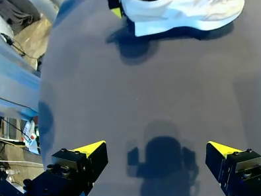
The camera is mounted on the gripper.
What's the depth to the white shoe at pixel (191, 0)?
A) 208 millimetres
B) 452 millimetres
A)
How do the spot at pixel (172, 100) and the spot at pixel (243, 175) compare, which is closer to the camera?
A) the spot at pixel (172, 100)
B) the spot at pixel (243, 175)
B)
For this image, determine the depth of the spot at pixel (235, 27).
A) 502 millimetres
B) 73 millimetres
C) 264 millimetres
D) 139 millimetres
C)
